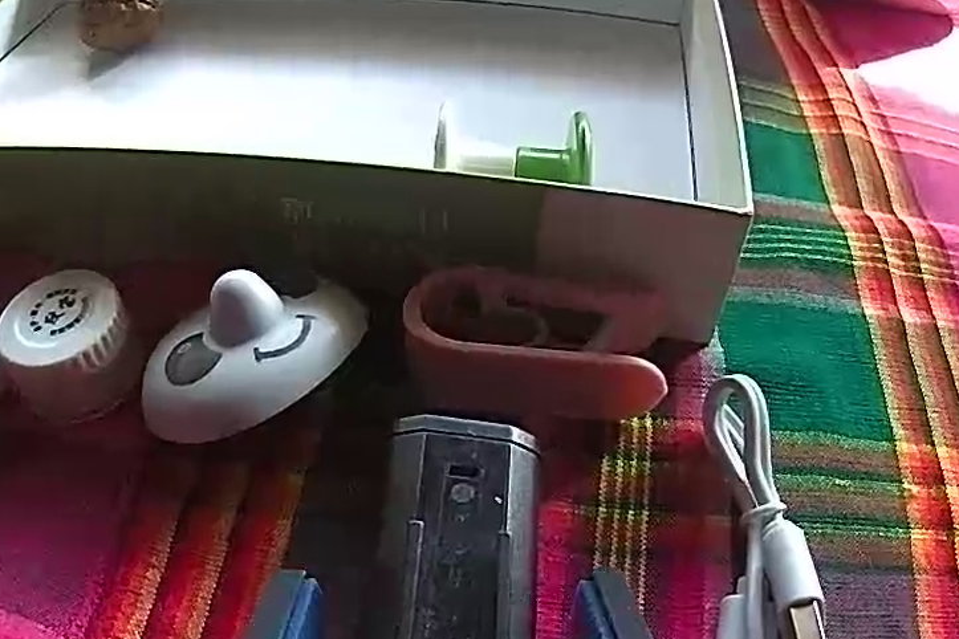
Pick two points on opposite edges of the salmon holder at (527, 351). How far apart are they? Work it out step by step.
True span ≈ 4.5 cm
Edges: (404, 333), (660, 366)
Span in the image = √((660 - 404)² + (366 - 333)²) = 258 px
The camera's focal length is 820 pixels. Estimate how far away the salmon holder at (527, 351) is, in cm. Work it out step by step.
Distance from the camera = focal length × true span / span in the image = 820 × 4.5 / 258 = 14.3 cm
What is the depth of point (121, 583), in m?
0.131
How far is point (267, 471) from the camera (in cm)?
14.5
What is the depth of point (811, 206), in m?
0.192
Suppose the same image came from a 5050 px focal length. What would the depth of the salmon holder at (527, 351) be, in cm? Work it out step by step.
Distance from the camera = focal length × true span / span in the image = 5050 × 4.5 / 258 = 88.1 cm
